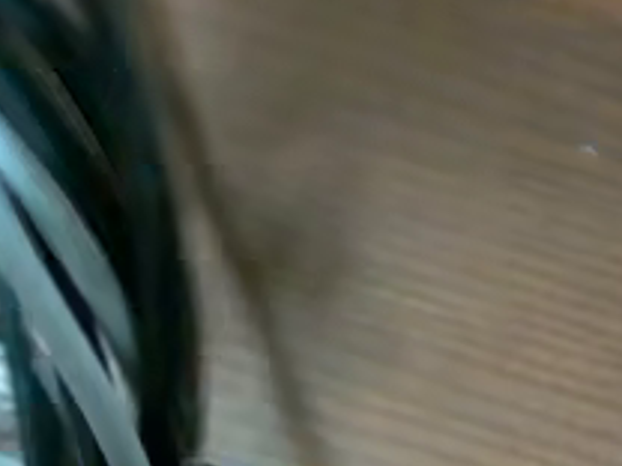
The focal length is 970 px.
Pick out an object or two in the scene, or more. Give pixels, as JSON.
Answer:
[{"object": "white cord", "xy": [22, 240]}]

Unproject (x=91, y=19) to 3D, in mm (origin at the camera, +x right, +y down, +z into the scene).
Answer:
(-45, -44, 193)

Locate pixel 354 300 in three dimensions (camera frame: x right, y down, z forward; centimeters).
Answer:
(0.8, 1.4, 21.2)

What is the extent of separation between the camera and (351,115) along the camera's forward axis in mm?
205

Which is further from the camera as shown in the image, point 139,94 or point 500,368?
point 500,368

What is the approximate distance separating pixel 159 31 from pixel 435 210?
0.07 metres

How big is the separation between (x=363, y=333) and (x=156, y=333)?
0.144 ft

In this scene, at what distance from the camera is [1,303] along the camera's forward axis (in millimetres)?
200

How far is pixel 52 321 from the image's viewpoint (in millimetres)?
202

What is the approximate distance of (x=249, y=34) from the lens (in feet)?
0.65

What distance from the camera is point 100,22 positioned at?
194 mm

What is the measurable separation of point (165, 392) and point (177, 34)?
0.08 m

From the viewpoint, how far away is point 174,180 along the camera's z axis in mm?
202

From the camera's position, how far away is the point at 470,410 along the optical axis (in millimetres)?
221

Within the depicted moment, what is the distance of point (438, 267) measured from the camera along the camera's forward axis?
21.4cm

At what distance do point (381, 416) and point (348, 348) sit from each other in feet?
0.06
